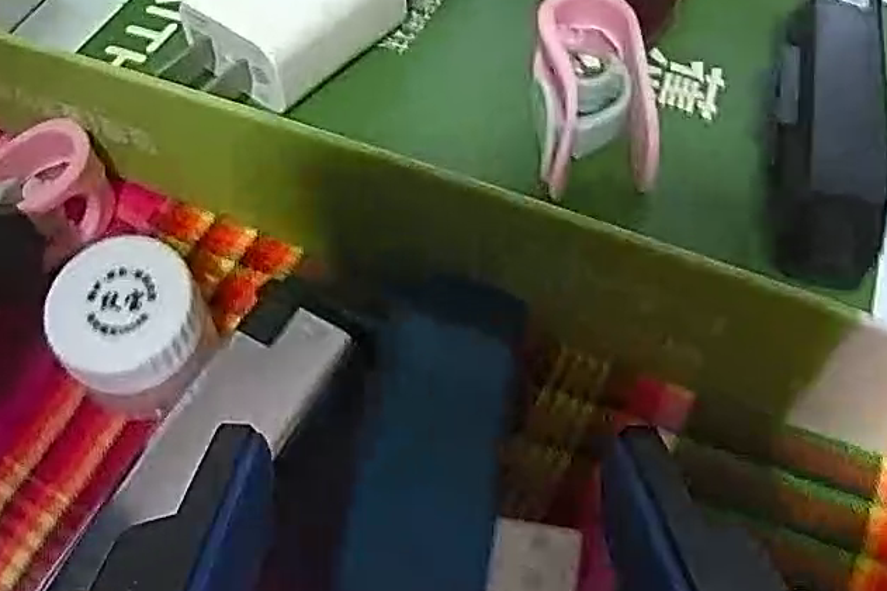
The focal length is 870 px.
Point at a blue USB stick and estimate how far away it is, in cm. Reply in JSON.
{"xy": [429, 463], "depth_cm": 12.2}
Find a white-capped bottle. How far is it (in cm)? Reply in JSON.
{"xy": [134, 322], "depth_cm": 13.2}
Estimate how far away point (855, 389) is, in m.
0.120
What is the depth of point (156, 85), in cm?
13.9
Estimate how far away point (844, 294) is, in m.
0.149
